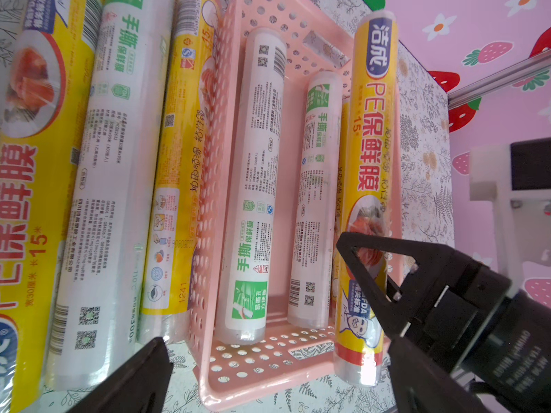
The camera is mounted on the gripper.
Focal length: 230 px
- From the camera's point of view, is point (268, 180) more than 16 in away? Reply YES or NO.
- NO
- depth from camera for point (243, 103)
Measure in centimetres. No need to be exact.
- 24 cm
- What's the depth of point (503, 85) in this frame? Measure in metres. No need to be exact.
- 0.63 m
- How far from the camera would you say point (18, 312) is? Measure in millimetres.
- 138 mm
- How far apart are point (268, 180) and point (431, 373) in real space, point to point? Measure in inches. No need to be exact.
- 8 in
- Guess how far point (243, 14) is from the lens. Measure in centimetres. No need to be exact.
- 25 cm
